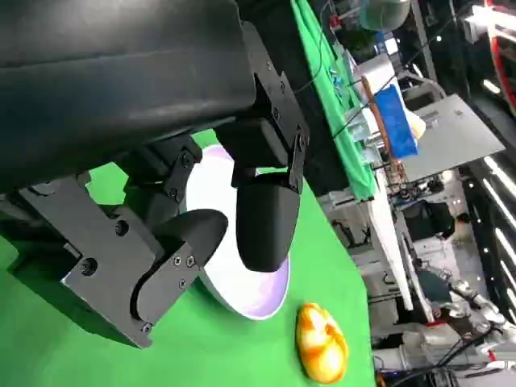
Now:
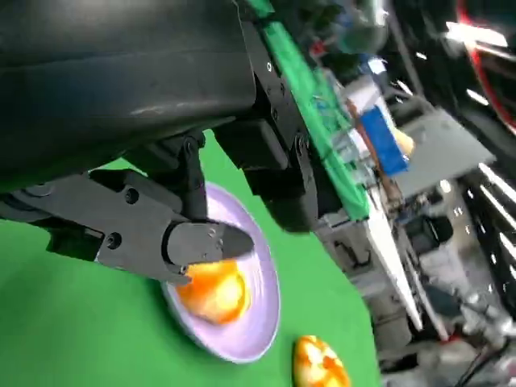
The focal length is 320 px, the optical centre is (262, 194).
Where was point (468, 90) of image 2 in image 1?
[482, 78]
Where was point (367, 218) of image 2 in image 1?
[371, 198]
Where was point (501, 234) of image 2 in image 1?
[497, 229]
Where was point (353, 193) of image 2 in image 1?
[360, 172]
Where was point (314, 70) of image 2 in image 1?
[331, 44]
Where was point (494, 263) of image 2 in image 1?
[486, 255]
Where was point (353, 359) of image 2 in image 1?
[349, 330]
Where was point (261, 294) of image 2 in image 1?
hidden
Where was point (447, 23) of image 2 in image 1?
[473, 6]
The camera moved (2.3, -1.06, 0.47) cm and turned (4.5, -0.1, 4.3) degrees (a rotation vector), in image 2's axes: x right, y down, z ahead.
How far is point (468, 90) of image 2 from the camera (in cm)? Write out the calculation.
Same point in image 1: (482, 78)
Lens distortion: small
Corrected for the turn = (482, 78) rotated by (-4.5, 0.1, -4.3) degrees = (469, 90)
Parallax in x = 469 - 468 = 1 px, too small to triangulate
Estimated depth: about 484.7 cm
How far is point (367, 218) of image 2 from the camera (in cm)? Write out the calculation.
Same point in image 1: (371, 198)
Lens distortion: small
Corrected for the turn = (371, 198) rotated by (-4.5, 0.1, -4.3) degrees = (373, 215)
Parallax in x = 373 - 367 = 6 px, too small to triangulate
Estimated depth: about 106.9 cm
